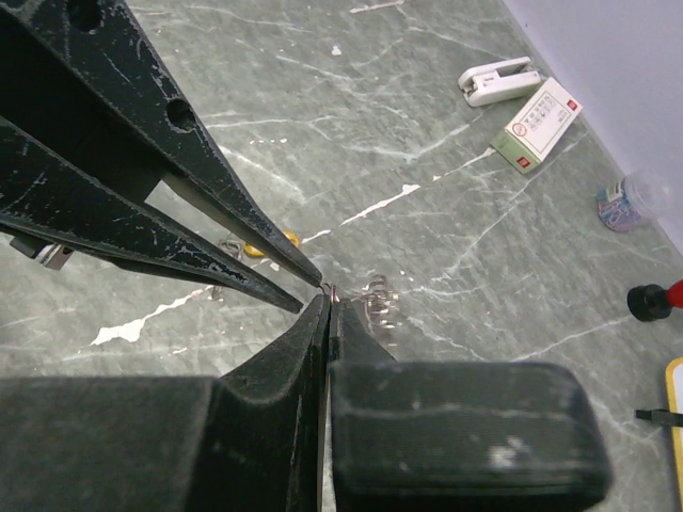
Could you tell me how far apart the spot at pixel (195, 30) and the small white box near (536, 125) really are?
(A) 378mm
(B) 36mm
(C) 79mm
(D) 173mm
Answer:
(A) 378mm
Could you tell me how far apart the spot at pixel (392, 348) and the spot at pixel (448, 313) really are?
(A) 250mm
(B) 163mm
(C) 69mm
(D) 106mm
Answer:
(C) 69mm
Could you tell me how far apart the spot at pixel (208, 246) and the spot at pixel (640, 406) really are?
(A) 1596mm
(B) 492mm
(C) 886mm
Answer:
(B) 492mm
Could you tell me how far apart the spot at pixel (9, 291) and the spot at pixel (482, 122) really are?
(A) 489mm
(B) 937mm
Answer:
(A) 489mm
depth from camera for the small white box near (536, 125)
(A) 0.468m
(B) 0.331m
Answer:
(A) 0.468m
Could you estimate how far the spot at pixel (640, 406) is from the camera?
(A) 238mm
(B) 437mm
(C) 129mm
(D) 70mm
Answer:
(B) 437mm
